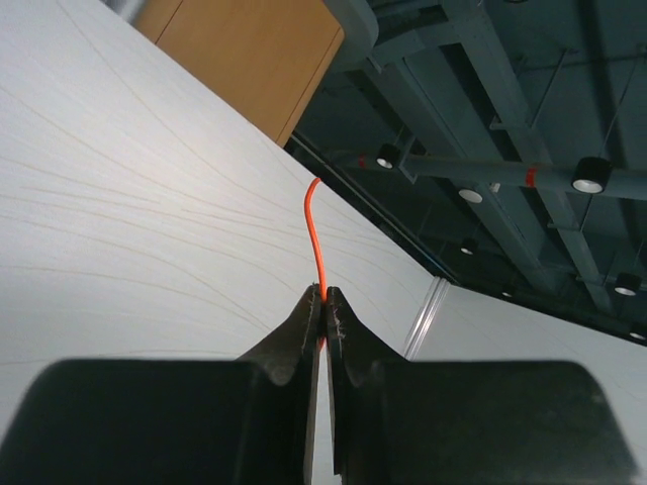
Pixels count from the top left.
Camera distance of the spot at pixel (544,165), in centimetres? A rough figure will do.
209 centimetres
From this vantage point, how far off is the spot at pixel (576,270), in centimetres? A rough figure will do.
349 centimetres
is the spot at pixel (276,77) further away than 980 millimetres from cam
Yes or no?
yes
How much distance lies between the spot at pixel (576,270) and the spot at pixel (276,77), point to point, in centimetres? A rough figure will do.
328 centimetres
